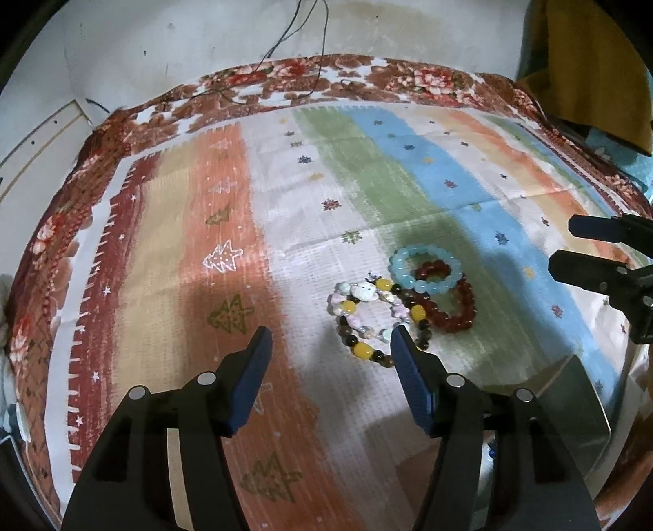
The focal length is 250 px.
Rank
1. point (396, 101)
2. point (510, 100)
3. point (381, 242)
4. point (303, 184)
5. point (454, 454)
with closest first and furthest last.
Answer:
point (454, 454)
point (381, 242)
point (303, 184)
point (396, 101)
point (510, 100)

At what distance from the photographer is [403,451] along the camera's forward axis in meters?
0.137

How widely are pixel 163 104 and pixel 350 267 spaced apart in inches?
31.74

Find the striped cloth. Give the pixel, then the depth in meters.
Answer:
(285,204), 0.290 meters

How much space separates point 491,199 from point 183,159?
1.727ft

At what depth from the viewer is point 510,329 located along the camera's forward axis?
19.4cm

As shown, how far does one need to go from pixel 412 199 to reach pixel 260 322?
0.767ft

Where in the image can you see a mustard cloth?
(591, 61)

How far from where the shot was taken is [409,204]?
29.6 cm

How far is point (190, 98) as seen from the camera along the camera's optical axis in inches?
21.95

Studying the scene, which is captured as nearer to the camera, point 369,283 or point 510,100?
point 369,283

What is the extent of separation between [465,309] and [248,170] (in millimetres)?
333

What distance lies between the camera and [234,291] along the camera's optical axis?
8.53 inches

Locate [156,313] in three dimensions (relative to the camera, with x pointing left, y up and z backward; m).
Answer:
(0.169, -0.042, -0.200)

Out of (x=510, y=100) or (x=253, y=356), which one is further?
(x=510, y=100)

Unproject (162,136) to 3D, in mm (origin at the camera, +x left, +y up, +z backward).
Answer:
(421, 333, -457)

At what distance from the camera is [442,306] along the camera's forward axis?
0.692 ft

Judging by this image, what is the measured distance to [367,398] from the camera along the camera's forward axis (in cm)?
16.2

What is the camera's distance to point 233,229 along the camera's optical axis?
0.263 m

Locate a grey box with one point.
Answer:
[571,392]
